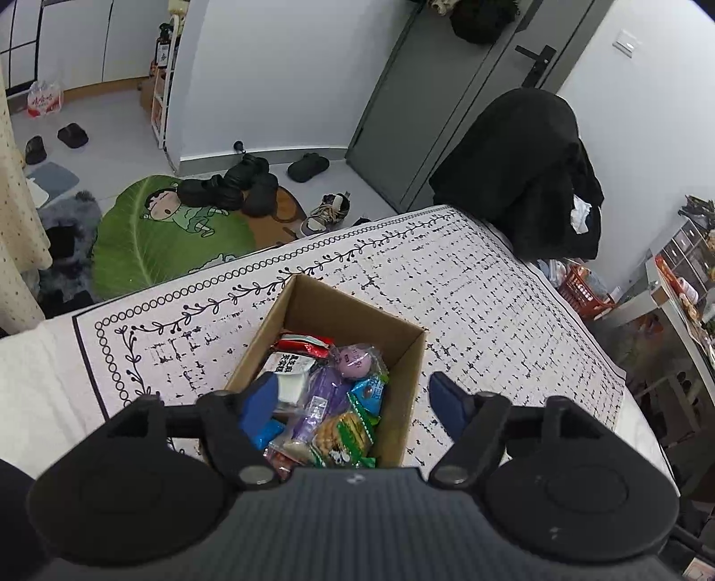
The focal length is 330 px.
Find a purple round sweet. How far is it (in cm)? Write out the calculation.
Location: (356, 362)
Edges: (338, 362), (371, 362)
Size in the image = 371 − 338 = 33 px
Real size ≈ 3.3 cm
Depth = focal length × real size / size in the image = 330 × 3.3 / 33 = 33.0 cm
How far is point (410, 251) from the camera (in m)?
0.574
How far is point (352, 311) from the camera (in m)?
0.346
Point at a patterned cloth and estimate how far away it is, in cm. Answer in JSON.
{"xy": [502, 331], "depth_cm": 52.9}
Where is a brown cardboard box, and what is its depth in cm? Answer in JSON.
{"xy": [309, 305], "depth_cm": 35.6}
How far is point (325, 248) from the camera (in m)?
0.496
